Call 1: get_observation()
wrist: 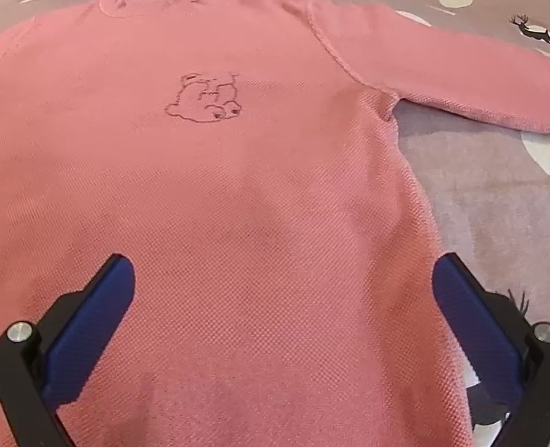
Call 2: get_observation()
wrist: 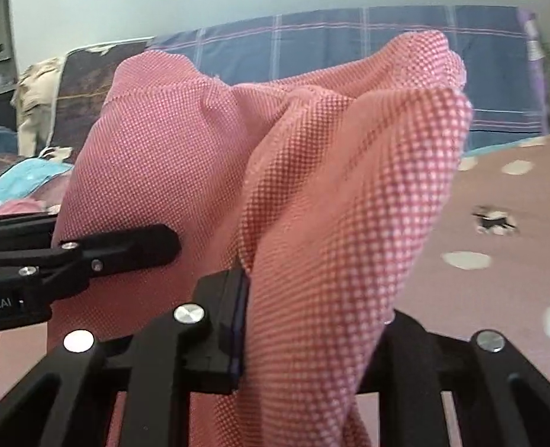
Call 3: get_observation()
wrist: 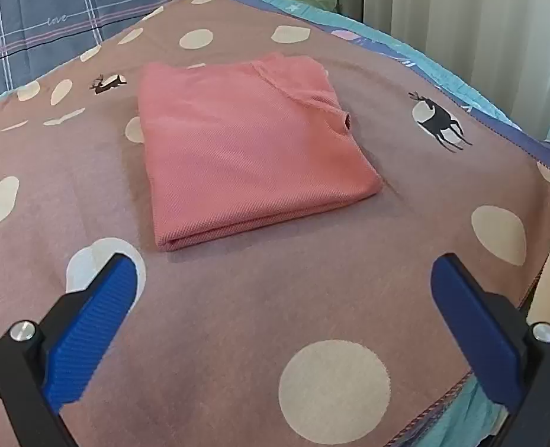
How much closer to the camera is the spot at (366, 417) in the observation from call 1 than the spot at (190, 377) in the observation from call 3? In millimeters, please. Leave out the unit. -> 79
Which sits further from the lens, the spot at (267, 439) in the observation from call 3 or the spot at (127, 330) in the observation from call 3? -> spot at (127, 330) in the observation from call 3
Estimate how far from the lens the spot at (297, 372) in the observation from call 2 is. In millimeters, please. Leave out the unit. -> 71
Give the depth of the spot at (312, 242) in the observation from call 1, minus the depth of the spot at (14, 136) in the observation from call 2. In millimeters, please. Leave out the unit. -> -1044
